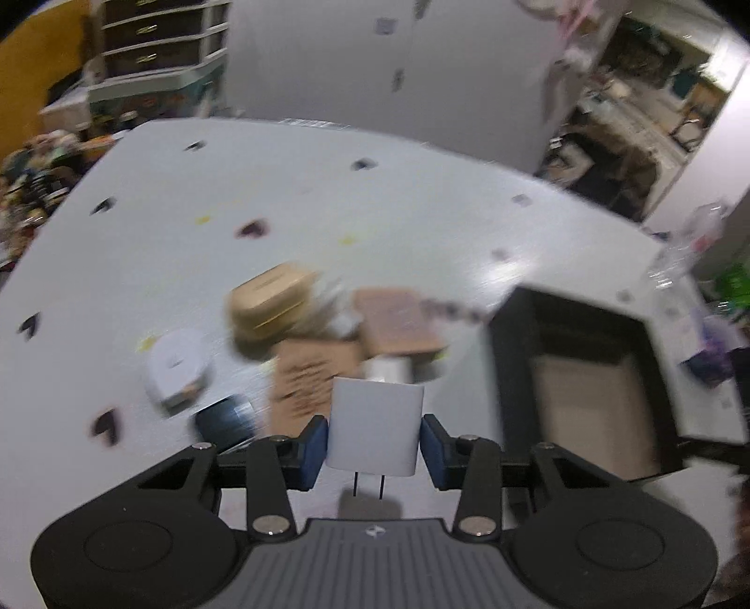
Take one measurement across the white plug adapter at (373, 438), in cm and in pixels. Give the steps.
Physical size ≈ 3.9 cm
Edges: (370, 474), (379, 381)
Apparent size = √((379 − 370)² + (474 − 381)²) = 93 px
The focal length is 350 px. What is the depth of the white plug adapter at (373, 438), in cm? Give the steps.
Depth = focal length × physical size ÷ apparent size = 350 × 3.9 ÷ 93 = 14.7 cm
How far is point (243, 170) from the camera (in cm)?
39.4
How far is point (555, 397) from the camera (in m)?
0.312
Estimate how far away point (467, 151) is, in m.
1.074
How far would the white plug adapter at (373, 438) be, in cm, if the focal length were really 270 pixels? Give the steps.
Depth = focal length × physical size ÷ apparent size = 270 × 3.9 ÷ 93 = 11.3 cm
